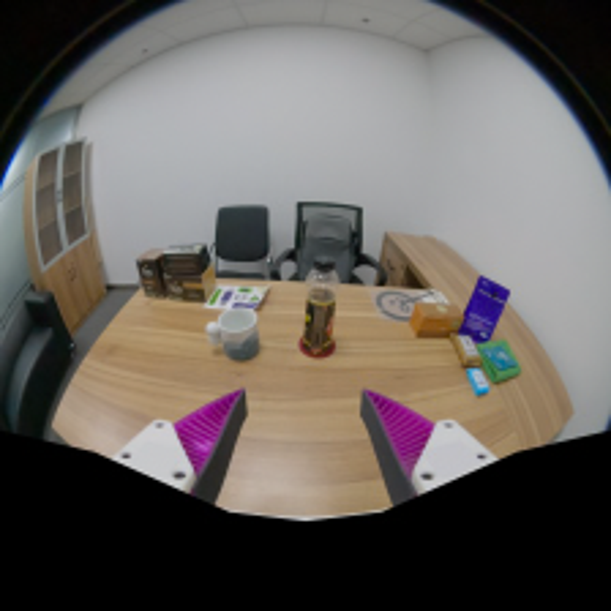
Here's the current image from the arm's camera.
### What's the camera's distance to the green box at (500, 361)?
490 mm.

### What's the camera's distance to the wooden table at (301, 396)?
456 mm.

### What's the camera's distance to the grey cup at (238, 334)?
477 mm.

